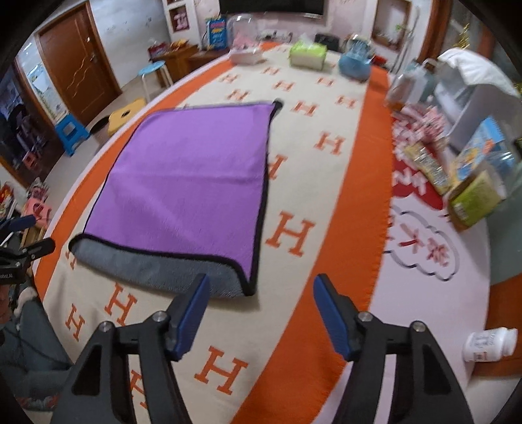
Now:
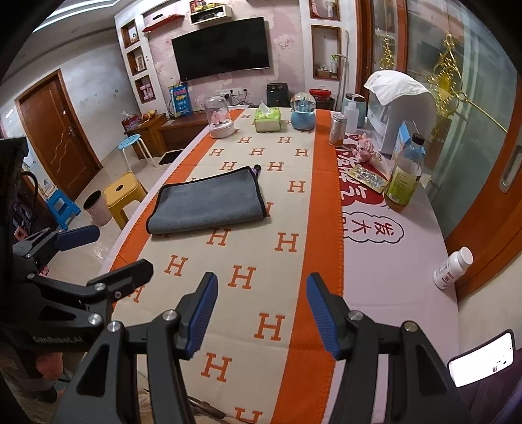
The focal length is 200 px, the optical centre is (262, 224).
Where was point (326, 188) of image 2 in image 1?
[373, 160]
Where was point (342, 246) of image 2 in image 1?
[378, 267]
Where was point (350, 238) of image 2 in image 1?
[392, 256]
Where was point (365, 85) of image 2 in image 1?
[439, 59]
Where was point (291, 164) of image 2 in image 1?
[327, 112]
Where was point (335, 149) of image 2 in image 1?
[390, 113]
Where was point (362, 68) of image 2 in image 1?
[428, 47]
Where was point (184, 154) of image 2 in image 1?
[189, 77]
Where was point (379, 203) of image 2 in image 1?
[439, 209]
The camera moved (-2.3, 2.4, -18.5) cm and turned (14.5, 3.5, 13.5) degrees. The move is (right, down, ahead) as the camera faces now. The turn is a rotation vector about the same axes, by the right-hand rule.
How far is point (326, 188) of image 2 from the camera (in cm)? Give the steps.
Same point in image 1: (373, 160)
Lens distortion: too large to triangulate
Estimated depth ≈ 49.8 cm
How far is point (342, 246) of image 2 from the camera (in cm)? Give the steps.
Same point in image 1: (378, 267)
Lens distortion: too large to triangulate
Estimated depth ≈ 38.7 cm
